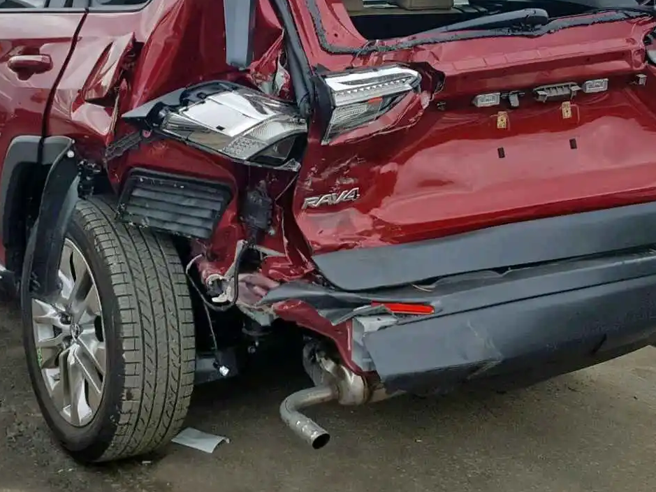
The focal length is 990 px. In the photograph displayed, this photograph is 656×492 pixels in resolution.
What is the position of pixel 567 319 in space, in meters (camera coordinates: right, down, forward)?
(0.61, 0.18, 2.61)

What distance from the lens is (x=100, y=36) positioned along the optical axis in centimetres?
279

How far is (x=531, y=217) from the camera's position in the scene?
8.70 ft

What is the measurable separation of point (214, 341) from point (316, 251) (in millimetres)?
664

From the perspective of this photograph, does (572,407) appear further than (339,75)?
Yes

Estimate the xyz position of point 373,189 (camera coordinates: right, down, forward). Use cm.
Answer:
(11, -14, 248)

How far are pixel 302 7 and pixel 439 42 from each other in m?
0.35

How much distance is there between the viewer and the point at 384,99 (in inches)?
92.7

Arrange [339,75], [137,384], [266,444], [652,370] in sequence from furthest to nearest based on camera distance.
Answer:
[652,370], [266,444], [137,384], [339,75]

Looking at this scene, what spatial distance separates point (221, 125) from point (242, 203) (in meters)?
0.30

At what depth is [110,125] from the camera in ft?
8.69

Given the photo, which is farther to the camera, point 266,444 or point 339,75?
point 266,444

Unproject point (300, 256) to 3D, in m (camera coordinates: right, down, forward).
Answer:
(-0.07, 0.03, 2.52)

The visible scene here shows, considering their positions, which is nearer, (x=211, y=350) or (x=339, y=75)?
(x=339, y=75)

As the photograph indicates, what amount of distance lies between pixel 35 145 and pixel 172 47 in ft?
2.18

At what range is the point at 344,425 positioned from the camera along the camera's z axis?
11.2ft

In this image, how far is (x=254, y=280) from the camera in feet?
8.47

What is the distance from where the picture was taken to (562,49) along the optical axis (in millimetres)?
2611

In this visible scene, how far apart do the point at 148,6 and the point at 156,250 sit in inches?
26.9

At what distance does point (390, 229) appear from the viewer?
248 centimetres

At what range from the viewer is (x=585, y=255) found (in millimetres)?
2719

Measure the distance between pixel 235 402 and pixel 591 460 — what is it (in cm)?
119

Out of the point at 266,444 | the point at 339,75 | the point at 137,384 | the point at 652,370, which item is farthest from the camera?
the point at 652,370
